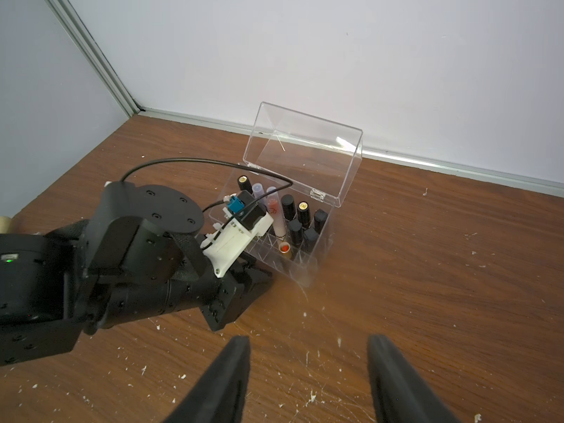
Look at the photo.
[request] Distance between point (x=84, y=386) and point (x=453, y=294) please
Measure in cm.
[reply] Around 53.5 cm
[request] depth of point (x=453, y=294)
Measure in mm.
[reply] Around 337 mm
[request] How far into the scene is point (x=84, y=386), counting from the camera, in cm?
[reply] Around 33.9 cm
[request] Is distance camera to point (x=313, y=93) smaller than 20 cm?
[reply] No
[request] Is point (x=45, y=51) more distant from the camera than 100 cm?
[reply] No
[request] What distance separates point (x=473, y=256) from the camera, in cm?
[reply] Around 36.7 cm
